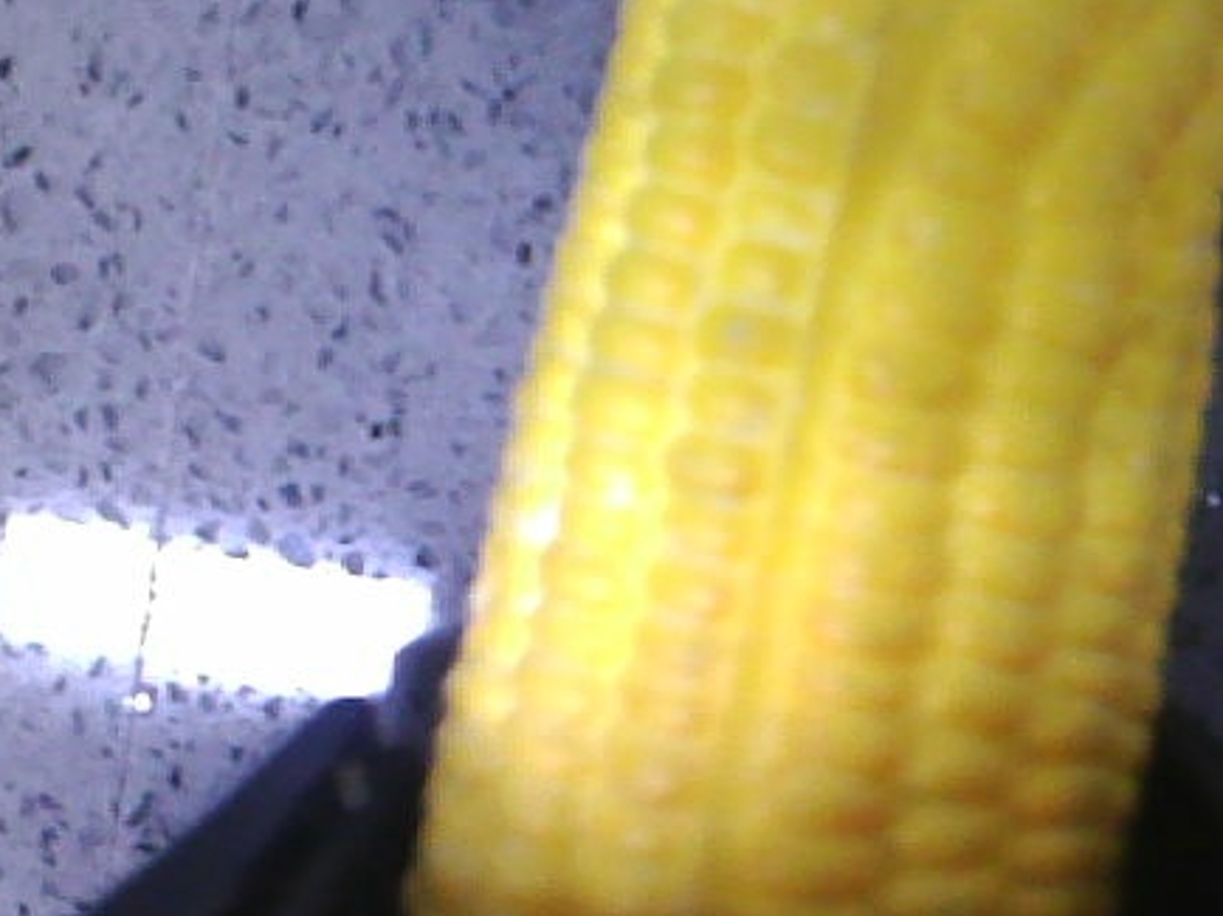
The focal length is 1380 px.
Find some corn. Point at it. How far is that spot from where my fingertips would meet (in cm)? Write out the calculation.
Where the fingertips would meet: at (742, 790), depth ~ 11.7 cm
Corn: at (807, 683), depth ~ 8.1 cm
Ahead = object depth - fingertip depth = 8.1 - 11.7 = -3.6 cm
Right of the fingertips ~ 0.3 cm
Down from the fingertips ~ -1.6 cm
Total distance = sqrt(ahead**2 + right**2 + down**2) = sqrt((-3.6)**2 + 0.3**2 + (-1.6)**2) = 4.0 cm
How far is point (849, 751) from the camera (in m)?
0.081
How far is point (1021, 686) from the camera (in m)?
0.084
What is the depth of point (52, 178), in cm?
13.2
